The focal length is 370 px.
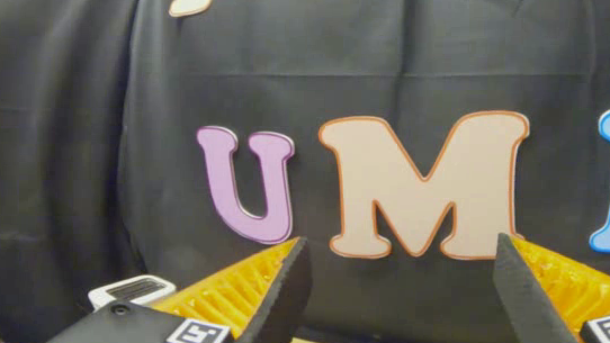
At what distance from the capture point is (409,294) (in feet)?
2.223

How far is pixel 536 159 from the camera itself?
515 mm

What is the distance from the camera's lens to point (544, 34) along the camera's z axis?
468mm

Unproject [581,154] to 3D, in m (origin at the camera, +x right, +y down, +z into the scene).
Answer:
(0.437, -0.010, 0.475)

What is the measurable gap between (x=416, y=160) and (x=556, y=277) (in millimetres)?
537

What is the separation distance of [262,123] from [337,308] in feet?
1.601

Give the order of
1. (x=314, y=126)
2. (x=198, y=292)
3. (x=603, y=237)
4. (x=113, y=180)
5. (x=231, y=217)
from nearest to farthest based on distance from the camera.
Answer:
(x=198, y=292) → (x=603, y=237) → (x=314, y=126) → (x=231, y=217) → (x=113, y=180)

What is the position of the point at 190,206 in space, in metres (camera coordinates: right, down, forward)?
(-0.306, 0.116, 0.953)

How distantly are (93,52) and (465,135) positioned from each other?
1.049 m

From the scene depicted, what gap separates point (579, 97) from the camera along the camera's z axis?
45.9cm

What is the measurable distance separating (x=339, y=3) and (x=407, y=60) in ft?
0.655

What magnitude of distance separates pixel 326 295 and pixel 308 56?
578mm

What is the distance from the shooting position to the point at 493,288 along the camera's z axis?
590 millimetres

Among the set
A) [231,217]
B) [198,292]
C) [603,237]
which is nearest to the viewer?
[198,292]

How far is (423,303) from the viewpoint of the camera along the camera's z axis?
2.188 ft

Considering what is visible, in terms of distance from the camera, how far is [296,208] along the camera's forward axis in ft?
2.525

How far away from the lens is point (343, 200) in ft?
2.299

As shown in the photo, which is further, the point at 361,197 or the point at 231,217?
the point at 231,217

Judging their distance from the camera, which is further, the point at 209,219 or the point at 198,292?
the point at 209,219

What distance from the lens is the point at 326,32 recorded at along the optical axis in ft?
2.200

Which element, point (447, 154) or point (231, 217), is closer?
point (447, 154)

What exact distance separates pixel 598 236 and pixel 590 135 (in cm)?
21.0

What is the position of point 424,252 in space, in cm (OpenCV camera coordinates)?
(20.8, 17.8, 64.3)
